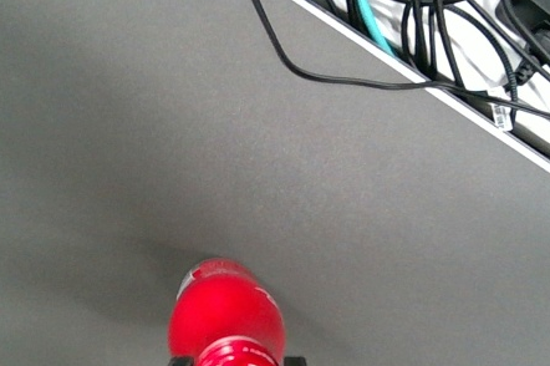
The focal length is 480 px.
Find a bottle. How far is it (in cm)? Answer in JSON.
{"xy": [227, 324], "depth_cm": 18.4}
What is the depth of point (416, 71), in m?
0.347
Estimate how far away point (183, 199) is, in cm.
31.7
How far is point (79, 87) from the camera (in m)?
0.305
